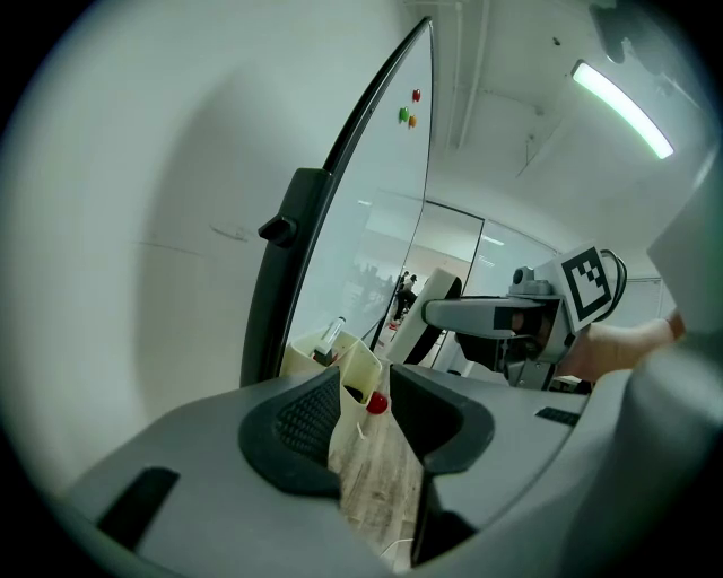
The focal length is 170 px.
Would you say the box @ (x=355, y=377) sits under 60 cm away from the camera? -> yes
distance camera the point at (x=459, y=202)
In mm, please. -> roughly 2022 mm
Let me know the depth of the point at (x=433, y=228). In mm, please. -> roughly 2670 mm
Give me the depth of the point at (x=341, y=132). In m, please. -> roughly 0.136 m
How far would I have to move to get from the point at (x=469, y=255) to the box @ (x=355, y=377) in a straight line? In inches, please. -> roughly 119.1 in
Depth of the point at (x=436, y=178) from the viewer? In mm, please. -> roughly 2123 mm
